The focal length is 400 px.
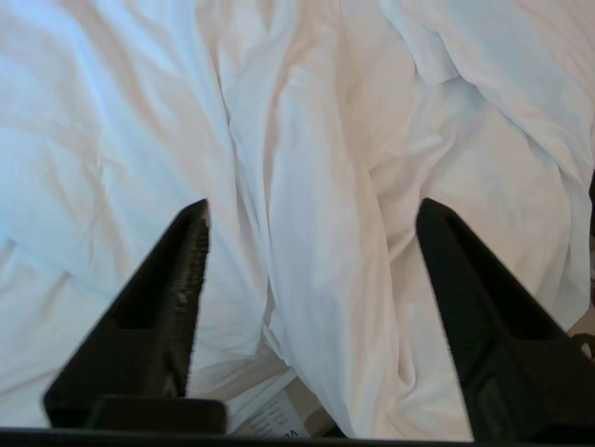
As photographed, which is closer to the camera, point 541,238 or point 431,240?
point 431,240

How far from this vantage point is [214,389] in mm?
382

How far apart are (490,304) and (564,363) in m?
0.016

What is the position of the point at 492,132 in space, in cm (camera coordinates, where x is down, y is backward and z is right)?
(-11.3, -51.6, 24.3)

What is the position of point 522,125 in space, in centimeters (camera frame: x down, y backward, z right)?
(-12.4, -52.4, 28.4)

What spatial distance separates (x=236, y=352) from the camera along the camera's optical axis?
0.374 m

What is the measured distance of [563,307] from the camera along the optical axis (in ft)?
1.556

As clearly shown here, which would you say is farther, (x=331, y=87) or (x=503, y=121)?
(x=503, y=121)

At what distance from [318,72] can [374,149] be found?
0.472 feet

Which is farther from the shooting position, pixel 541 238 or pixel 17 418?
pixel 541 238

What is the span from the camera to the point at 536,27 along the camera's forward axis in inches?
19.60

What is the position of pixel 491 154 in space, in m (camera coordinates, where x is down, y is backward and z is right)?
(-0.085, -0.511, 0.239)

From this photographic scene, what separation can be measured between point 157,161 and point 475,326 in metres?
0.278

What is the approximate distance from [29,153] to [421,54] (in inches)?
17.28

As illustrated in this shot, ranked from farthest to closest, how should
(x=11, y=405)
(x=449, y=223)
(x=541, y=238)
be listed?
(x=541, y=238)
(x=11, y=405)
(x=449, y=223)

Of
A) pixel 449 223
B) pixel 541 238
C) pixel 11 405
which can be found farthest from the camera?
pixel 541 238

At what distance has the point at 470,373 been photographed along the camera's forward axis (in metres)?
0.089

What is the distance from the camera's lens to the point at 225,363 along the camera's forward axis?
0.370m

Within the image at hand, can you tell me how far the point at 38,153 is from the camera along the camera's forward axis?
0.311m

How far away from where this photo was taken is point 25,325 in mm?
309

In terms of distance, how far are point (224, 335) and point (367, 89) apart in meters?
0.317

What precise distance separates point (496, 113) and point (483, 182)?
0.100 metres

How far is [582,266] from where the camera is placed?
1.533ft
